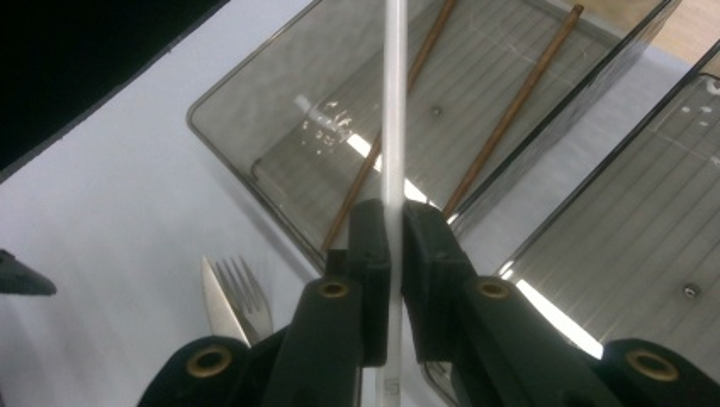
Which is closest to the camera between the white chopstick near (393, 128) and the spot at (265, 175)?
the white chopstick near (393, 128)

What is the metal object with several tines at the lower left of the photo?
It is a fork.

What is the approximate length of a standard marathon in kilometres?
A standard marathon is approximately 42.2 kilometres long.

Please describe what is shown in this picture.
A black robotic gripper holds a thin white stick above a white surface, with two translucent grey trays, a pair of brown sticks, a fork and a knife in view.

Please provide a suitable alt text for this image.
A gripper holds a slender utensil over transparent trays beside some cutlery.

How far back from the lens is the spot at (372, 317)?
74 millimeters

